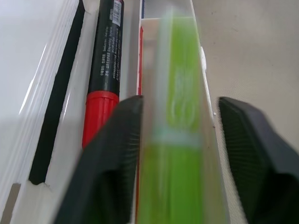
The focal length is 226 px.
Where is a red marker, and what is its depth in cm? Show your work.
Location: (104, 65)
Edges: (91, 68), (120, 72)
Size in pixels = √((120 − 91)² + (72 − 68)²) = 29 px
Physical size ≈ 1.7 cm
Depth = focal length × physical size / size in pixels = 226 × 1.7 / 29 = 13.2 cm
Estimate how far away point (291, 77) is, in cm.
14.4
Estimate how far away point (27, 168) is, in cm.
9.5
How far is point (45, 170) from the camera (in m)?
0.106
